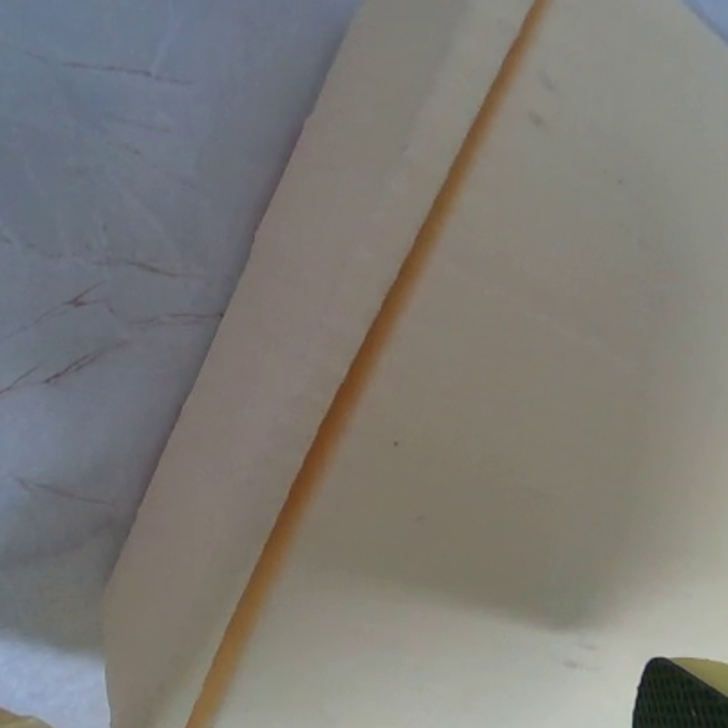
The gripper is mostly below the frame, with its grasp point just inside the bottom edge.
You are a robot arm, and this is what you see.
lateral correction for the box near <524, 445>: Right.
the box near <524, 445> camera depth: 94 mm.
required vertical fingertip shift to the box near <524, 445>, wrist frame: Up by 29 mm.
